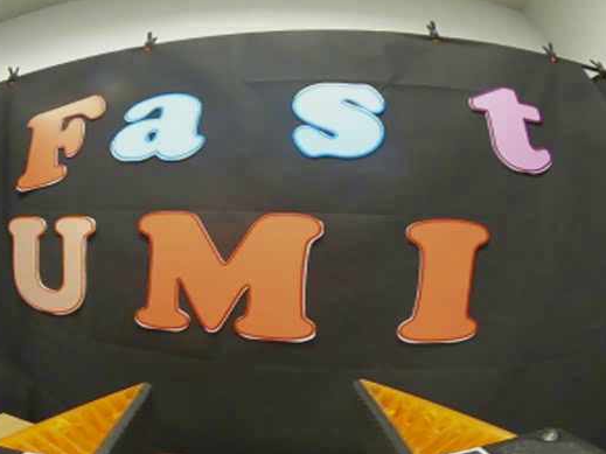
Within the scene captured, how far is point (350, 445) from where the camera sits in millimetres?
622

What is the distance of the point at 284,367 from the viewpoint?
0.66 m

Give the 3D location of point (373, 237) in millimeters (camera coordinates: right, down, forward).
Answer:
(128, 20, 690)

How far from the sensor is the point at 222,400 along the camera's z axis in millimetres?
652

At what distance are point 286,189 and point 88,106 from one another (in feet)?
1.82

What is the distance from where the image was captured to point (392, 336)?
2.153 feet

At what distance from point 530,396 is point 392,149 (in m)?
0.65

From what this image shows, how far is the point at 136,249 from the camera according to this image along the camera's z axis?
715mm

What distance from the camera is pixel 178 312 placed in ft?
2.25

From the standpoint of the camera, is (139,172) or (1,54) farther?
(1,54)

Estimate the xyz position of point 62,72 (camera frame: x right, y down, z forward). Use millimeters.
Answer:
(-637, -510, 821)

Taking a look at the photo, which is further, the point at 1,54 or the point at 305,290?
the point at 1,54

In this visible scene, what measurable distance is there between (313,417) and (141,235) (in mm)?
533

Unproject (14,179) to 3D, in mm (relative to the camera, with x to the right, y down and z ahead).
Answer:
(-727, -161, 771)

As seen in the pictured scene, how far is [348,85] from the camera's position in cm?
74.7

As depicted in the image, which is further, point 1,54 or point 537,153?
point 1,54

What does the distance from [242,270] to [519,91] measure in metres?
0.77

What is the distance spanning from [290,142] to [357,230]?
0.23 metres

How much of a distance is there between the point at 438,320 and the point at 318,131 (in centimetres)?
47.0

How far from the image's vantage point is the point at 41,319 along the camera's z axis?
712 mm

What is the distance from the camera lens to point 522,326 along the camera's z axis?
0.65 m
